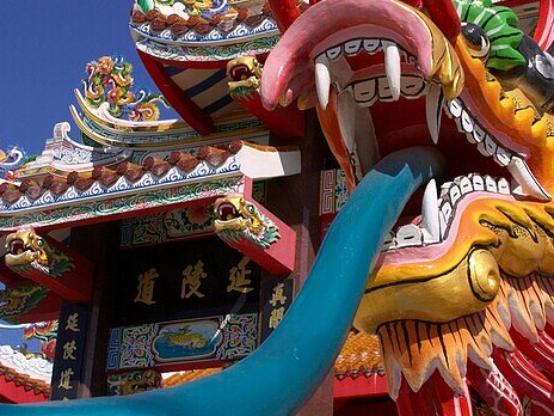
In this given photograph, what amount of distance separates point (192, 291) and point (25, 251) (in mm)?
1444

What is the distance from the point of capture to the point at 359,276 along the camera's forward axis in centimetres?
193

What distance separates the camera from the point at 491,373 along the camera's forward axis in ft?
7.47

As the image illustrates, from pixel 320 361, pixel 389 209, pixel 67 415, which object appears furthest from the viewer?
pixel 389 209

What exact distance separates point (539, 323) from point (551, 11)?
1002mm

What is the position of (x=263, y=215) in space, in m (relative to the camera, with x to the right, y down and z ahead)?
(-0.09, 0.05, 7.93)

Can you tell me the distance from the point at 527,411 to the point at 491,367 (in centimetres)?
33

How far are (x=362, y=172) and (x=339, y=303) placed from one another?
565 mm

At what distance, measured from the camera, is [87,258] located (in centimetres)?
959

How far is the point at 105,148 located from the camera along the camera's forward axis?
9.81m

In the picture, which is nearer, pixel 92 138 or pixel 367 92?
pixel 367 92

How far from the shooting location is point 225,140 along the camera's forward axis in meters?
9.25

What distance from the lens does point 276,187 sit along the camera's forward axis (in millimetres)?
8723

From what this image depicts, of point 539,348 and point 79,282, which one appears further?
point 79,282

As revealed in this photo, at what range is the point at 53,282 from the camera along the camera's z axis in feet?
30.3

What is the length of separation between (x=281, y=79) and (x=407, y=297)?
473 mm

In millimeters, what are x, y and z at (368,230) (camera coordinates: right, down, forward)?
(168, 40, 2058)

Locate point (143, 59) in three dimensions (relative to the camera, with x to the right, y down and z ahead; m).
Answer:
(-1.05, -1.18, 8.93)

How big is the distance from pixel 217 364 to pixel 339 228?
7.06 metres

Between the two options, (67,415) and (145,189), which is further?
(145,189)

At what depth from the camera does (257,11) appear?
8.84 meters

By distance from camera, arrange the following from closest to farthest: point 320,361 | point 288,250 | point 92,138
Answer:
point 320,361
point 288,250
point 92,138

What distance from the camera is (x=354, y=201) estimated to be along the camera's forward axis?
7.05ft
